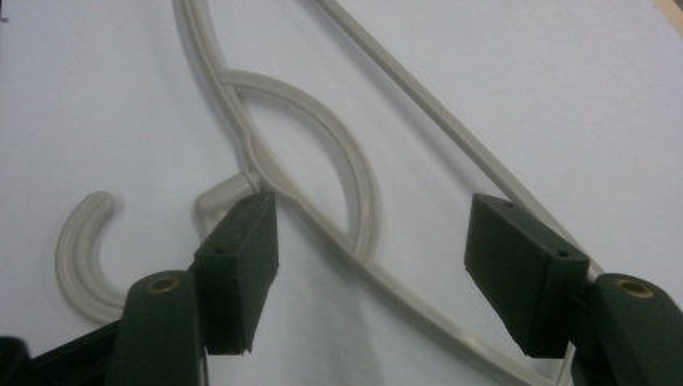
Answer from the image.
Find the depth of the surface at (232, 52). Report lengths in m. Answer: 0.194 meters
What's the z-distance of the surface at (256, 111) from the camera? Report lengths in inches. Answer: 7.2 inches
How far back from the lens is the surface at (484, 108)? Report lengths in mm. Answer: 221 millimeters
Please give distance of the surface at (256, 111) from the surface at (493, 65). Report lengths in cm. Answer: 16.6 centimeters
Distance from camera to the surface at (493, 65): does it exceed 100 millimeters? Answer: yep
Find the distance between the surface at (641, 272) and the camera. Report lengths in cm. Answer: 19.5 centimeters
